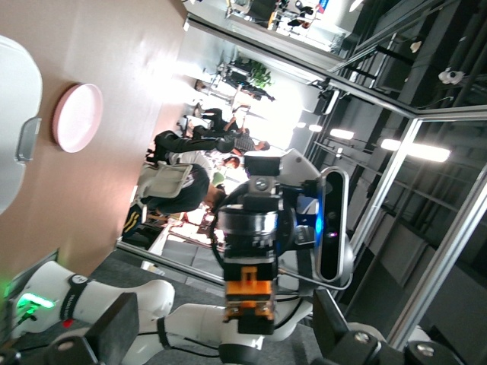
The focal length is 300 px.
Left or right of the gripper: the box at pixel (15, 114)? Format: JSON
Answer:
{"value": "left"}
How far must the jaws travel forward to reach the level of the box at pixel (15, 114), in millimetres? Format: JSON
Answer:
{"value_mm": 216}
